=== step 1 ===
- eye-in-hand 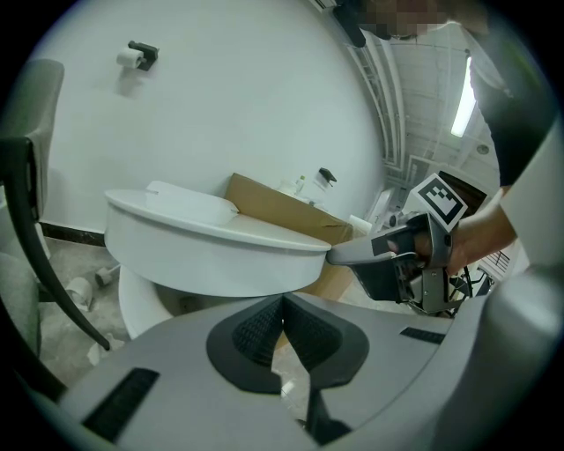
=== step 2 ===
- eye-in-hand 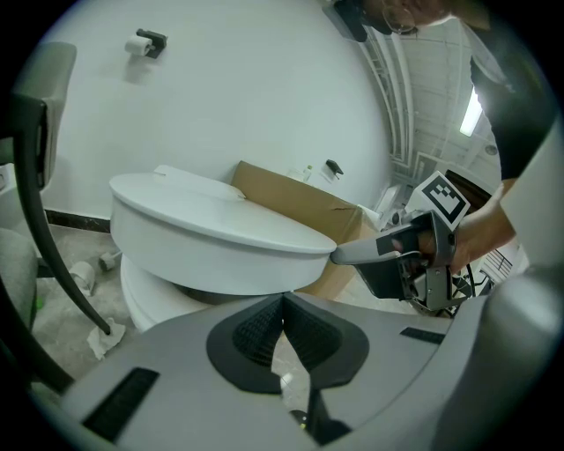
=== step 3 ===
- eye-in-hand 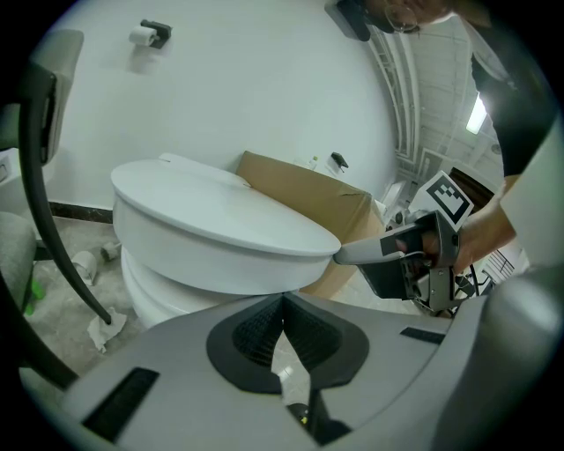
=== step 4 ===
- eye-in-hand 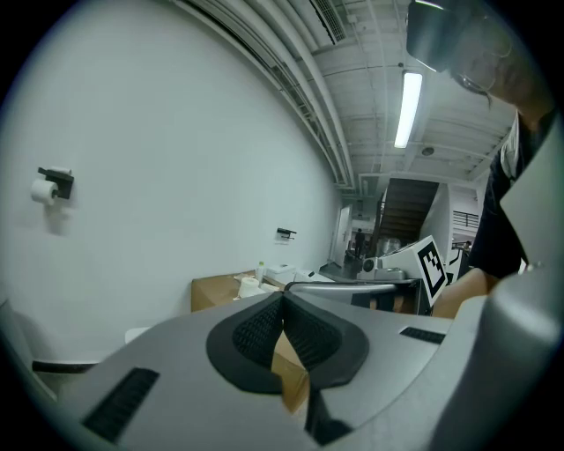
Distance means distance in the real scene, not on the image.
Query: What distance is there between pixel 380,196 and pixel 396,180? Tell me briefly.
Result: The distance from pixel 380,196 to pixel 396,180 is 88 centimetres.
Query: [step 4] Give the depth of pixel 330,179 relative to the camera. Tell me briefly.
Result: The image puts pixel 330,179 at a depth of 284 centimetres.
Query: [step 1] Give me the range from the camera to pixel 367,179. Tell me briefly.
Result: From the lens, pixel 367,179 is about 235 centimetres away.
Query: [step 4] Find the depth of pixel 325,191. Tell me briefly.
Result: The depth of pixel 325,191 is 265 centimetres.
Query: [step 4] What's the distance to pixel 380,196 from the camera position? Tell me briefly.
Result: The camera sees pixel 380,196 at a depth of 350 centimetres.
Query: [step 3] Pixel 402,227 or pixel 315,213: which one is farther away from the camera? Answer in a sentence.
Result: Between pixel 315,213 and pixel 402,227, the one that lies farther from the camera is pixel 315,213.
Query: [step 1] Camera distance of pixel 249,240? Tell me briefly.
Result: Pixel 249,240 appears at a camera distance of 8 centimetres.
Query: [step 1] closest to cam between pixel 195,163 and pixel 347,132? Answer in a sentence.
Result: Between pixel 195,163 and pixel 347,132, the lens is nearest to pixel 195,163.
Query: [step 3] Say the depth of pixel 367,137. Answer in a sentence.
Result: From where the picture was taken, pixel 367,137 is about 144 centimetres away.
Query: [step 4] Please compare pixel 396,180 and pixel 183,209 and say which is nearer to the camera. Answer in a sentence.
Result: Of pixel 183,209 and pixel 396,180, the one nearer the lens is pixel 183,209.
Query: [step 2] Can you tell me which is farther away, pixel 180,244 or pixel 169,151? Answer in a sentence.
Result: When pixel 180,244 and pixel 169,151 are compared by camera distance, the farther is pixel 169,151.
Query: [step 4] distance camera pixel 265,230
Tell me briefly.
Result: Judging by eye, pixel 265,230 is 128 centimetres from the camera.
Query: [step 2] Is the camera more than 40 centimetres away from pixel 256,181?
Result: yep
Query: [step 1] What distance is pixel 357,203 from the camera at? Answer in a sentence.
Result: Seen from the camera, pixel 357,203 lies at a depth of 251 centimetres.
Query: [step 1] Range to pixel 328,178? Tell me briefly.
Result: The z-distance from the camera to pixel 328,178 is 141 centimetres.
